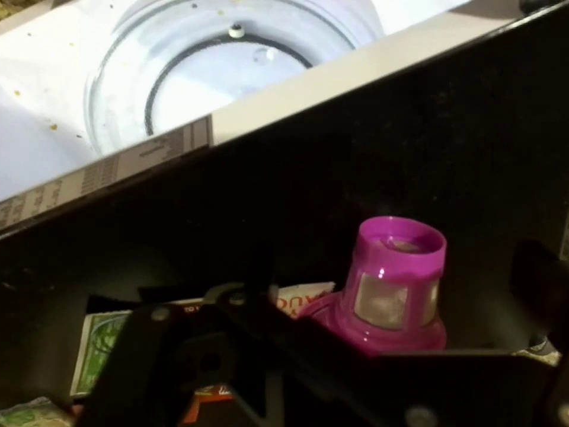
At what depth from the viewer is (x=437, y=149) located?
0.166 m

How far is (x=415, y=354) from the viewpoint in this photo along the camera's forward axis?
9.7cm

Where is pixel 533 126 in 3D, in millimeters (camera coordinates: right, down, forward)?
(98, -34, 165)

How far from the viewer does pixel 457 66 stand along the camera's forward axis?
14.1 cm

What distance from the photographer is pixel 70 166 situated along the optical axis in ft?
1.408

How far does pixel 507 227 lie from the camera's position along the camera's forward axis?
21.0cm

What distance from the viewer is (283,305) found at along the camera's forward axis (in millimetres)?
221

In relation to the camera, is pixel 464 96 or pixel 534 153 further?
pixel 534 153

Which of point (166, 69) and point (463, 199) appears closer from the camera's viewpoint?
point (463, 199)

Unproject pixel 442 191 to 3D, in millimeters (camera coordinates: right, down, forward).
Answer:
(69, -9, 184)

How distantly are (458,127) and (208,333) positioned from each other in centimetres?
11.5

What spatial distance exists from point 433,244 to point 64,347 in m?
0.189

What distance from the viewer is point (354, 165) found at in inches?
6.54

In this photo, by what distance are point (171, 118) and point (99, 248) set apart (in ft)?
0.844

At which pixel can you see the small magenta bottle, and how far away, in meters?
(400, 279), 0.162 meters

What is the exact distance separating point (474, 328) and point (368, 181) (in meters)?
0.179

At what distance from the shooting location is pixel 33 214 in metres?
0.174

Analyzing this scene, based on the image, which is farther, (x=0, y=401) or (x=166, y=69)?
(x=166, y=69)
